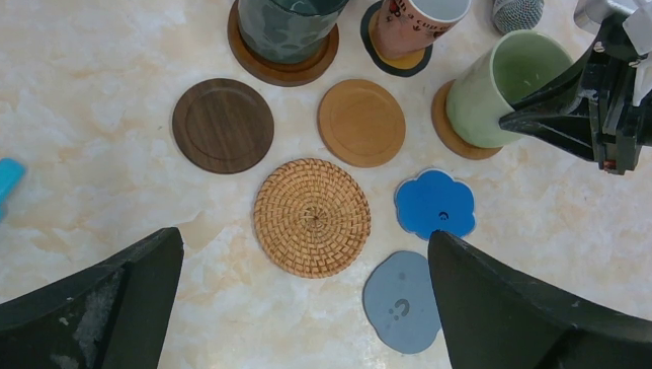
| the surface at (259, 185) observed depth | 39.0cm |
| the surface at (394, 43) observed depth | 42.7cm |
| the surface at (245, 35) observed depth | 39.2cm |
